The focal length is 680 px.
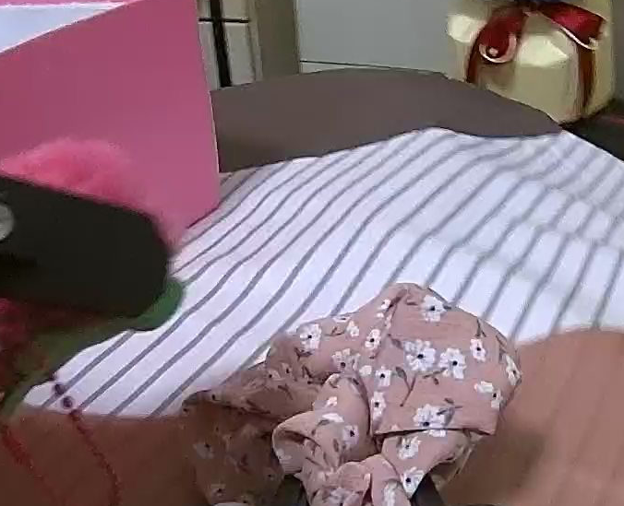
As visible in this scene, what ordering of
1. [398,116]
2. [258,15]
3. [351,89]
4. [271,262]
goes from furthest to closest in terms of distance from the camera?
[258,15], [351,89], [398,116], [271,262]

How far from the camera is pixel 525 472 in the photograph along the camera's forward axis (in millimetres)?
184

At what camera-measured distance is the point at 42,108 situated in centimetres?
23.1

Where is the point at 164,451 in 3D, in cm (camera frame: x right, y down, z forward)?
(-4.6, 6.1, 20.4)

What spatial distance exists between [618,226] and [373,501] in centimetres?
24.8

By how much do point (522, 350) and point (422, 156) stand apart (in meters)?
0.143

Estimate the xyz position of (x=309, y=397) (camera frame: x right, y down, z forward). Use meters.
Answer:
(-0.001, 0.029, 0.134)

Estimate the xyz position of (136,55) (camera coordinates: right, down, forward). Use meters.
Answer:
(-0.071, -0.080, 0.262)

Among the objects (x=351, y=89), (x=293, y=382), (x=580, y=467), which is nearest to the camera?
(x=293, y=382)

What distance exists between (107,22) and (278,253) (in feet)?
0.384

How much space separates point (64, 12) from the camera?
0.332 meters

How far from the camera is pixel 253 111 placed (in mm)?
441

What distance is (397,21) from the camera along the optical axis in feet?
3.156

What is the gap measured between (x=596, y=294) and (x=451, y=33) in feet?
1.796

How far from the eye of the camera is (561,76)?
2.231ft

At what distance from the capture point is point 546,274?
0.263m

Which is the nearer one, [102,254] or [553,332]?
[102,254]

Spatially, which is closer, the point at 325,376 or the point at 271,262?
the point at 325,376

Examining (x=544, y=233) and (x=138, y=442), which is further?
(x=544, y=233)

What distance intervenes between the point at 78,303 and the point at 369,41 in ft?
3.184

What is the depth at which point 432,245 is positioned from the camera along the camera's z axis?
27.8 centimetres

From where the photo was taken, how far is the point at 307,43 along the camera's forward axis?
1.054 metres

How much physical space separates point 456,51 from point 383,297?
650 millimetres
